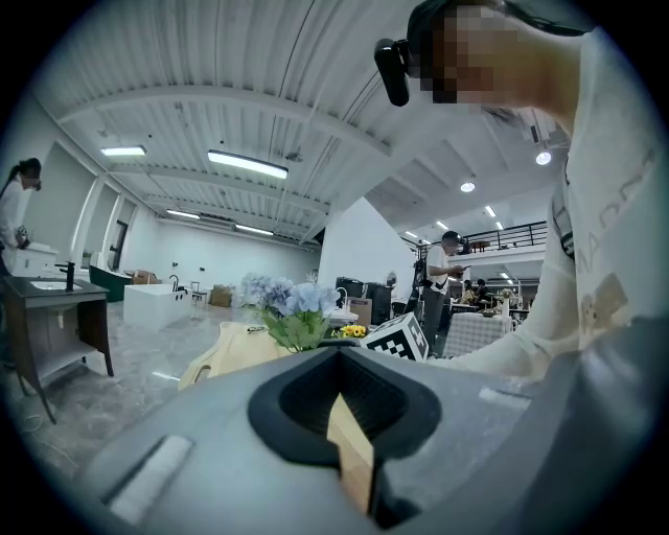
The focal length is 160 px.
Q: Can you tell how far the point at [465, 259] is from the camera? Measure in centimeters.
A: 553.7 centimeters
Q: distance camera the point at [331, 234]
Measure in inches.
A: 122.8 inches
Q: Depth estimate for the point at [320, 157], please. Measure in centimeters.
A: 203.0 centimeters
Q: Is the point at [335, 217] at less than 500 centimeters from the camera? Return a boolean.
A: true
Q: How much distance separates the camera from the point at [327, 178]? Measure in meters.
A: 2.494 meters
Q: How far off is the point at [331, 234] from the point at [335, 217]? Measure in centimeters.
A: 35.0 centimeters
